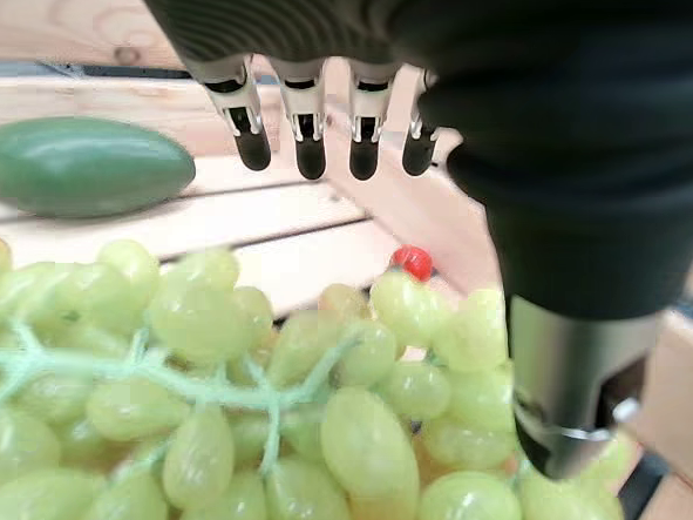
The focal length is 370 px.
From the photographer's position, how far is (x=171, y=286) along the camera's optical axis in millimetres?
121

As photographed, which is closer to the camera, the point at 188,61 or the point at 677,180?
the point at 677,180

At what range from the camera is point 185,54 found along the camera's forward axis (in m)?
0.087

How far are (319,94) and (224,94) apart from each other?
1.44 inches

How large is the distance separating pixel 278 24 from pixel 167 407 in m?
0.106

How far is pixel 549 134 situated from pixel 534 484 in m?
0.115

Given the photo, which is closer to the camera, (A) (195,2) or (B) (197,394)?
(A) (195,2)

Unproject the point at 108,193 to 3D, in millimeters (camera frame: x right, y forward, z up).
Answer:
(-162, 262, 45)

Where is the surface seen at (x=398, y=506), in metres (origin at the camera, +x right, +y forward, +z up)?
(0.014, 0.095, -0.066)

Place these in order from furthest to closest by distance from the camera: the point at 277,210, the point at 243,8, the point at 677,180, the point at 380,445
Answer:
the point at 277,210 → the point at 380,445 → the point at 243,8 → the point at 677,180

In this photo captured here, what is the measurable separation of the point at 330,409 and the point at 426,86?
0.278 feet

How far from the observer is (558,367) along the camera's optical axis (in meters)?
0.062

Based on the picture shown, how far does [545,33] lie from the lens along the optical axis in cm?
4.2

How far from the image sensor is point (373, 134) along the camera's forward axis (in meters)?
0.159

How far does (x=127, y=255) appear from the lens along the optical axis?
16.2 centimetres

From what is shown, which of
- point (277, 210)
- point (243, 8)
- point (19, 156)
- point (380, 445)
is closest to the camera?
point (243, 8)

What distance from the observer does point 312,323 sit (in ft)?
0.396

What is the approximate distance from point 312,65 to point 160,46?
0.309m

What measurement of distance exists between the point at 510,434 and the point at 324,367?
6.7cm

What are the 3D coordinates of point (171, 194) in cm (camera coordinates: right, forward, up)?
(-13.7, 29.9, 5.1)

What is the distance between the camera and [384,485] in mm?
90

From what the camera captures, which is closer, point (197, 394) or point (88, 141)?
point (197, 394)

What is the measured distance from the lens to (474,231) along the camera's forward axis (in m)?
0.269
